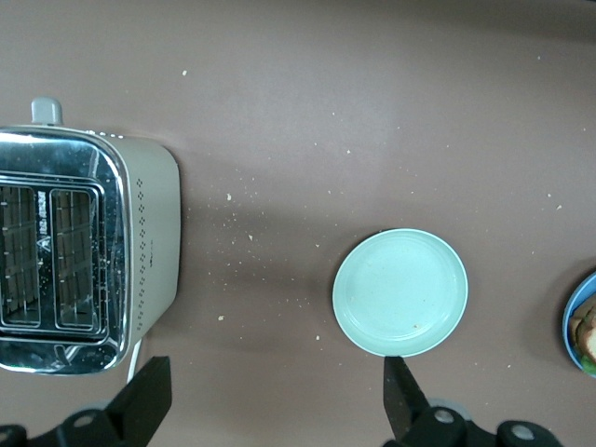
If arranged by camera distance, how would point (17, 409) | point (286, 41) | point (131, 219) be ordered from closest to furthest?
point (131, 219), point (286, 41), point (17, 409)

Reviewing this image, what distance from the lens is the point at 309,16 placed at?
1.567 ft

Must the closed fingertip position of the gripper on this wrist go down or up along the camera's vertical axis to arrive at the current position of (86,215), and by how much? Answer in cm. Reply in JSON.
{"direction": "up", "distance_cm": 7.4}

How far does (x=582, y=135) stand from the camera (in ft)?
1.668

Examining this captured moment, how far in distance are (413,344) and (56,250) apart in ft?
1.592

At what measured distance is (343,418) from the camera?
587 millimetres

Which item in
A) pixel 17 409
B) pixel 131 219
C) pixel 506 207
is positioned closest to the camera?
pixel 131 219

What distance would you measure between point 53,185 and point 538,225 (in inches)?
24.29

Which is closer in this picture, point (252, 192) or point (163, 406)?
point (163, 406)

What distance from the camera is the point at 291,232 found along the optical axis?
530 mm

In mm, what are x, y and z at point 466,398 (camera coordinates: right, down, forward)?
(269, 278, 583)

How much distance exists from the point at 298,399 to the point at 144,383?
1.663 ft

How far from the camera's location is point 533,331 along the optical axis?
563 millimetres

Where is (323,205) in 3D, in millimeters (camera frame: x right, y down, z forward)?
(33, -32, 523)

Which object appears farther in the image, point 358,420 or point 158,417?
point 358,420

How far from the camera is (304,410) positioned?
0.583 meters

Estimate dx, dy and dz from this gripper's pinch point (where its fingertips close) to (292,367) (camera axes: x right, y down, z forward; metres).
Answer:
(-0.002, 0.159, 0.404)

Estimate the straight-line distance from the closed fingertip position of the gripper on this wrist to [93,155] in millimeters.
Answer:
272

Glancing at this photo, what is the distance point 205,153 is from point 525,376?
61.0 cm

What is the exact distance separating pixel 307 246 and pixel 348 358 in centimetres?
19.4

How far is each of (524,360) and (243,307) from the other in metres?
0.455

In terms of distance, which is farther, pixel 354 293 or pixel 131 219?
pixel 354 293

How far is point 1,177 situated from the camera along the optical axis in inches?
12.90

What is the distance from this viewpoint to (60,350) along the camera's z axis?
0.360 m

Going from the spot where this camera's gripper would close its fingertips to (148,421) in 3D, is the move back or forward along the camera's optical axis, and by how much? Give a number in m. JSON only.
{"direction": "back", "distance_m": 0.036}

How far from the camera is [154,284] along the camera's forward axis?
0.424m

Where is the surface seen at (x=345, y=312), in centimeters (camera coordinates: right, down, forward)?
(6.8, 12.7, 54.1)
